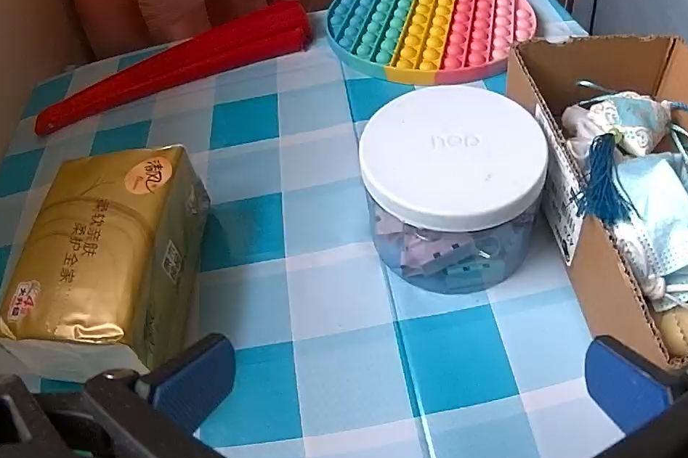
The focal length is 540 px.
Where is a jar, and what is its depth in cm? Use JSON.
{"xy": [454, 161], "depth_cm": 27.1}
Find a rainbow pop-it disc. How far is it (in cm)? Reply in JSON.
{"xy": [430, 24], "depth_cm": 47.2}
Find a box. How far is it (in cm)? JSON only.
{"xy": [99, 289], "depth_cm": 23.7}
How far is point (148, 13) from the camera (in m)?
0.54
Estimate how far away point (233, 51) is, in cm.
45.3
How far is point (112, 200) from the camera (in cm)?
27.4
